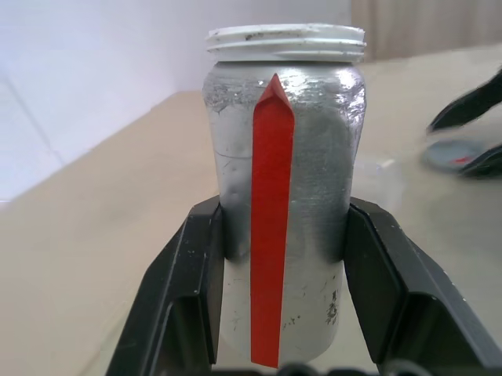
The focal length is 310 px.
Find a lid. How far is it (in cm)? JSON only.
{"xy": [300, 42], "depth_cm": 6.6}
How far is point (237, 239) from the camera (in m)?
0.085
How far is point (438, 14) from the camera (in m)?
0.920
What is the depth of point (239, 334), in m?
0.098
